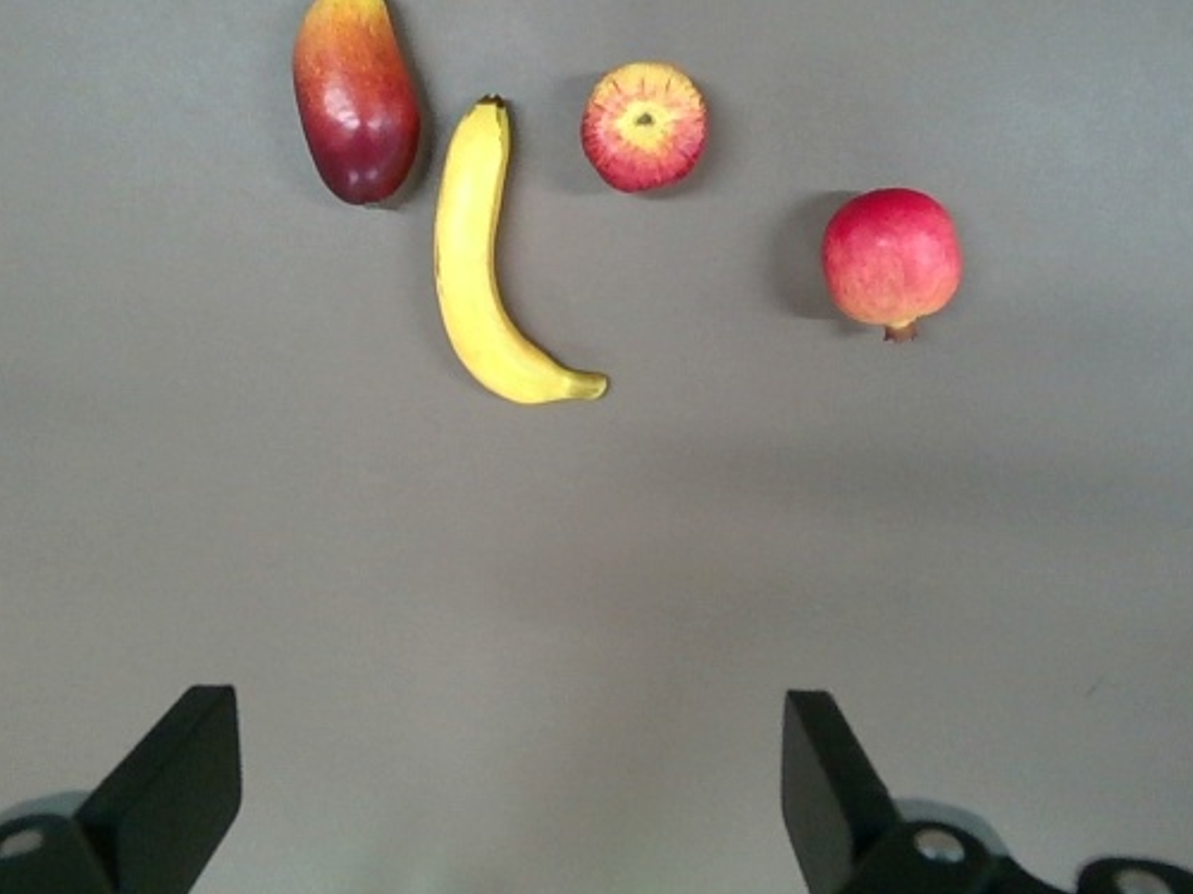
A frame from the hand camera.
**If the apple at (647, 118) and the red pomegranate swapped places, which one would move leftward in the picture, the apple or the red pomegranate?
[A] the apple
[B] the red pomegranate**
B

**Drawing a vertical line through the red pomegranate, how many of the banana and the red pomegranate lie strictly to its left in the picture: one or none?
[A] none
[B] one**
B

